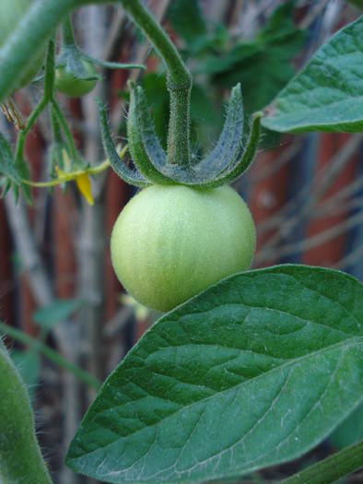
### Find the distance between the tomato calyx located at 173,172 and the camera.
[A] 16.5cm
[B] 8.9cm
A

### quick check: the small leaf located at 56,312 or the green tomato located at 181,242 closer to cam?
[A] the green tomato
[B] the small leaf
A

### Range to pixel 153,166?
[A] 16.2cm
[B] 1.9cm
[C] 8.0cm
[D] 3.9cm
A

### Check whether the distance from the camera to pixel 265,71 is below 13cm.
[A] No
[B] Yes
A

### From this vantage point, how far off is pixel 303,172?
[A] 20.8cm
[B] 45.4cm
B

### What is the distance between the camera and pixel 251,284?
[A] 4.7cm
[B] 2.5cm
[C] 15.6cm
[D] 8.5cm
C

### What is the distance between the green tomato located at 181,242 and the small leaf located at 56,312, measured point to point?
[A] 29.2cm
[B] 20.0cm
B

